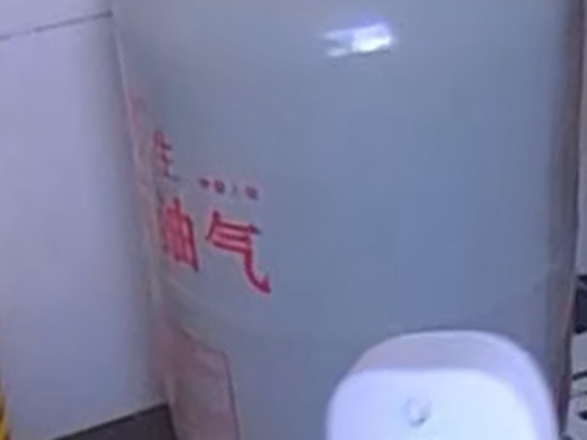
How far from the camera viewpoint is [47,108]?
1111 mm

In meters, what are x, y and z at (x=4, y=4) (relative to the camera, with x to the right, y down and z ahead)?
(-0.225, -0.168, 1.071)

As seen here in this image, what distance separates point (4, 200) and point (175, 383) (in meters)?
0.255

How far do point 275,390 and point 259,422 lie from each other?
0.058 metres

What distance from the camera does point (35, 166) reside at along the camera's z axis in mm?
1146

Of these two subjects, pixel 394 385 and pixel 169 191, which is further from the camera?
pixel 169 191

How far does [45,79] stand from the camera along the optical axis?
109.4 centimetres

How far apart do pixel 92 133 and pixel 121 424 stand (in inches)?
12.31

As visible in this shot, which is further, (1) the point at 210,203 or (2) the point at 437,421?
(1) the point at 210,203

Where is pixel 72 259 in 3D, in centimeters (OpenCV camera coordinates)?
(-19.4, 3.5, 120.6)

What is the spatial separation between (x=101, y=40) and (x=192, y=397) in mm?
283

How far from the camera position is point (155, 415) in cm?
128.0

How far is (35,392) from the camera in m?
1.301

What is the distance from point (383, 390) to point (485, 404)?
1.5 cm

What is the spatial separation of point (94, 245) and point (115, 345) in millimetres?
118

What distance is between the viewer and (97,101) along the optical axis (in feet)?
3.577

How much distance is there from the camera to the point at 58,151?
44.63 inches

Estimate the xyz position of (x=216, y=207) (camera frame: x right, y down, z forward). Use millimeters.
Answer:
(-50, -8, 883)

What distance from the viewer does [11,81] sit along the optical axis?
1104 mm

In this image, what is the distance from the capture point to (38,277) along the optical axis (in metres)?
1.225

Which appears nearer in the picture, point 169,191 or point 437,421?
point 437,421
